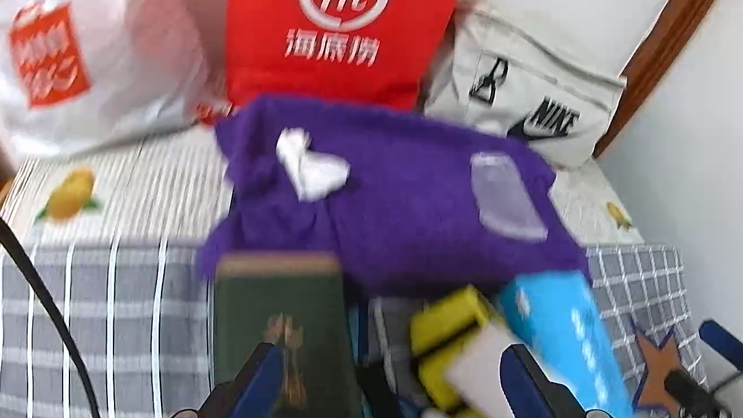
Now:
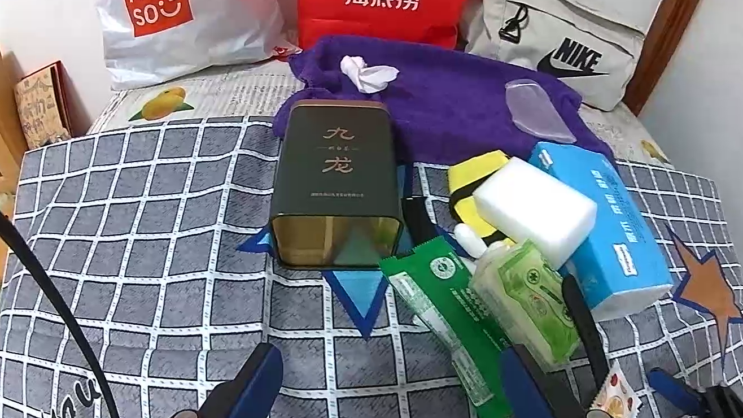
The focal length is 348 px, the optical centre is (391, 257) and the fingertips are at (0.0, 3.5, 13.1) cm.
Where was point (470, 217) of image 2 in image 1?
[436, 390]
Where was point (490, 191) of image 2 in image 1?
[461, 371]
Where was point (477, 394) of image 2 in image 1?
out of view
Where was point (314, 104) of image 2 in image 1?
[248, 268]
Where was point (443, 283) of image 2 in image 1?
out of view
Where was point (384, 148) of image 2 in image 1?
[337, 329]
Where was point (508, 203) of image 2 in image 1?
[482, 392]
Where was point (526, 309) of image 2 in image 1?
out of view
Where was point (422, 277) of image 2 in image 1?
out of view
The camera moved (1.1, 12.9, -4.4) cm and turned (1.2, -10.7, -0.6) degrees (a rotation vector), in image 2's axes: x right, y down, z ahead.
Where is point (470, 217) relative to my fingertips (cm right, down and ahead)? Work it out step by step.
Match in image 1: (436, 390)
Lens distortion: small
Without the rotation = (436, 390) rotated by (-1.2, 10.7, 0.6) degrees = (504, 405)
Disparity in y = 405 − 217 = 188 px
Pixels from centre = 405 − 257 = 148 px
Depth = (focal length × move down − pixels from centre × move ahead) / disparity = (348 × 12.9 − 148 × (-4.4)) / 188 = (4489.2 − (-651.2)) / 188 = 5140.4 / 188 = 27.3 cm
Right of the camera = (x − centre x) × depth / focal length = (470 − 391) × 27.3 / 348 = 6.2 cm
Down from the camera = (y − centre y) × depth / focal length = (217 − 257) × 27.3 / 348 = -3.1 cm
From the fingertips = (right, down, depth) − fingertips = (6.2, -3.1, 27.3) − (0.0, 3.5, 13.1) = (6.2, -6.6, 14.2) cm
Between the fingers? no
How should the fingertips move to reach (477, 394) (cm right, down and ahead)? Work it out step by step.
Match in image 1: out of view, so can't triangulate
Depth ≈ 18.0 cm
Right of the camera ≈ 4.8 cm
Down from the camera ≈ 7.7 cm
From the fingertips = (right, down, depth) − fingertips = (4.8, 7.7, 18.0) − (0.0, 3.5, 13.1) = (4.8, 4.2, 4.9) cm
Between the fingers? no
